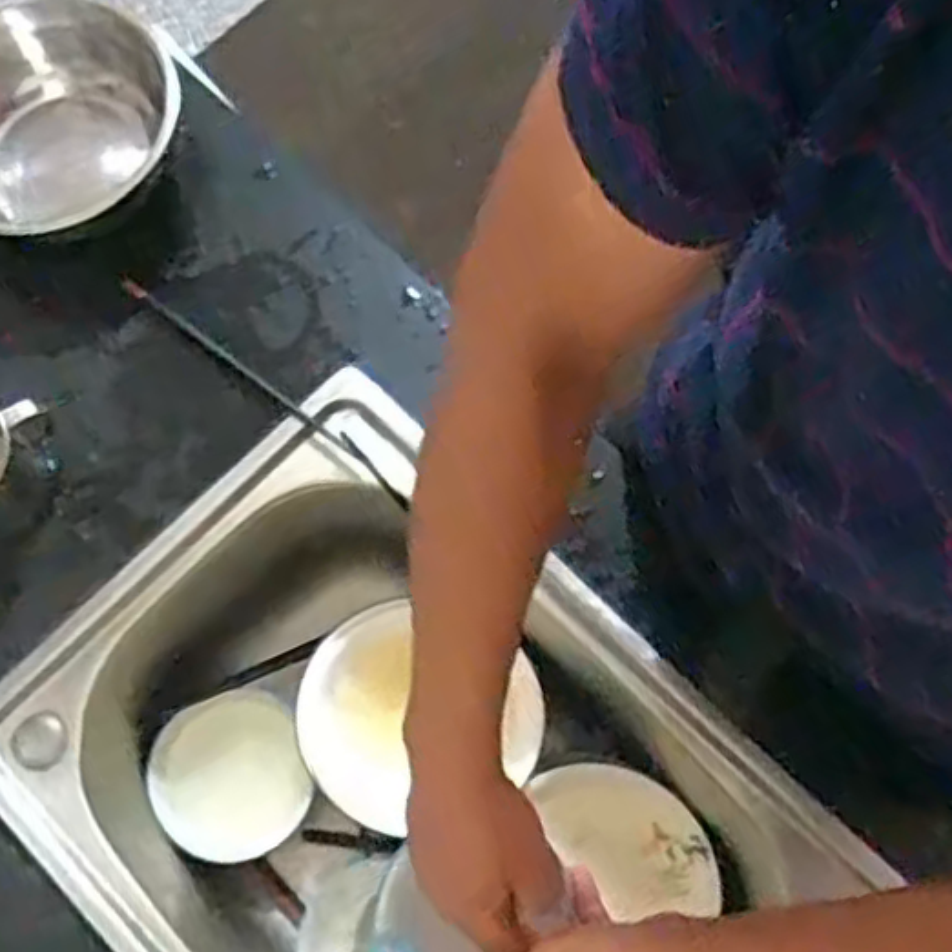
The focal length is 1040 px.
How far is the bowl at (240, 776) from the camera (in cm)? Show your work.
Edges: (231, 690), (231, 865)
Real size ≈ 12.9 cm
Size in pixels = 865 - 690 = 175 px
Depth = focal length * real size / size in pixels = 1040 * 12.9 / 175 = 76.7 cm
